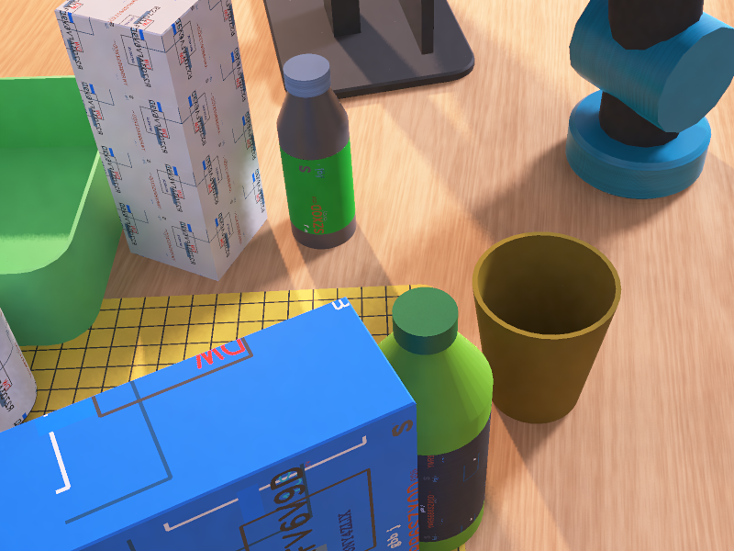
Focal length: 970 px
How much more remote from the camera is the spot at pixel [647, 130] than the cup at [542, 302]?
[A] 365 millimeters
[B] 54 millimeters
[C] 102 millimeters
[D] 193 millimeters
[C]
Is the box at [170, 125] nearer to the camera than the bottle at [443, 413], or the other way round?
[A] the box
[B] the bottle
[B]
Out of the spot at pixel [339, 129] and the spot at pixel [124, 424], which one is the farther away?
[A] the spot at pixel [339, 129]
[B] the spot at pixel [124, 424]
[A]
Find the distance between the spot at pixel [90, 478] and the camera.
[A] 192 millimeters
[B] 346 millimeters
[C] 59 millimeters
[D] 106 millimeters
[B]
